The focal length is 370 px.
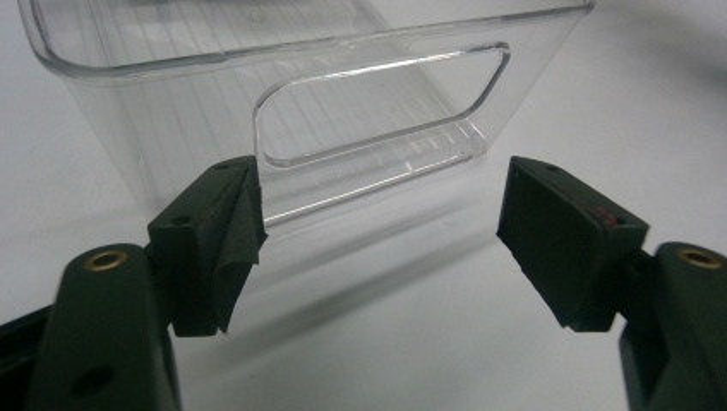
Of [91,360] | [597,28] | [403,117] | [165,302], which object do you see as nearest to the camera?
[91,360]

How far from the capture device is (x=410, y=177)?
17.4cm

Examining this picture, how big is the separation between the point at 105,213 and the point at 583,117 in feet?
0.833

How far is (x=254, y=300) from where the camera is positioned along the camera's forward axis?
0.132 m

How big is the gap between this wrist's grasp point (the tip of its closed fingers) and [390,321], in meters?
0.056

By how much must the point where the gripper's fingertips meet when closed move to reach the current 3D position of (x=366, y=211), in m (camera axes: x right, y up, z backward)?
(-0.004, -0.007, -0.052)

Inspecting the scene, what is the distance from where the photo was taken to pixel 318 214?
15.5 centimetres

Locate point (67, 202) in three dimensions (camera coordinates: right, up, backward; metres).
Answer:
(-0.109, 0.001, -0.136)

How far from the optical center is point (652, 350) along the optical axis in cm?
6.6

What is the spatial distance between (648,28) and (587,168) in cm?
20.7

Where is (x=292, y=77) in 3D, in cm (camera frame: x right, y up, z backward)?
(-1.8, 3.2, -9.1)

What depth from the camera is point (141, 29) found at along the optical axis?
190 millimetres

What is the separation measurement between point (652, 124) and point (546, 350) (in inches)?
7.24

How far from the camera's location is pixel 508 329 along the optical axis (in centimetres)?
14.5

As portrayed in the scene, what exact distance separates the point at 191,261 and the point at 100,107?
38 millimetres

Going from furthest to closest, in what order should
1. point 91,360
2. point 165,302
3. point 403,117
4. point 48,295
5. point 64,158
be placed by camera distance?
point 403,117 → point 64,158 → point 48,295 → point 165,302 → point 91,360

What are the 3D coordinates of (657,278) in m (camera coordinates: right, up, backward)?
(0.054, -0.013, -0.068)

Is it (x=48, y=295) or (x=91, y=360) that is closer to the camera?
(x=91, y=360)

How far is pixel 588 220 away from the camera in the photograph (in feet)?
0.250

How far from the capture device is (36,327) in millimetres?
63

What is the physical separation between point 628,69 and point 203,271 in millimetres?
319

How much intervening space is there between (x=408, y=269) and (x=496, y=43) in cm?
8.8

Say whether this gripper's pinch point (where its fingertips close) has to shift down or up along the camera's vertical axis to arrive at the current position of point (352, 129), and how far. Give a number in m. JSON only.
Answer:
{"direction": "up", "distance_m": 0.033}

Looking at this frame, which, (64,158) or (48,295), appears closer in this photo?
(48,295)

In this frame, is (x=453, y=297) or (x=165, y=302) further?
(x=453, y=297)

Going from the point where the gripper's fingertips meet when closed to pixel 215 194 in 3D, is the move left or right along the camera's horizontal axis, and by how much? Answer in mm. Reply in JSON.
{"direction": "left", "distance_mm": 37}

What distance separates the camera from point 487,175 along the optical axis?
0.607 ft
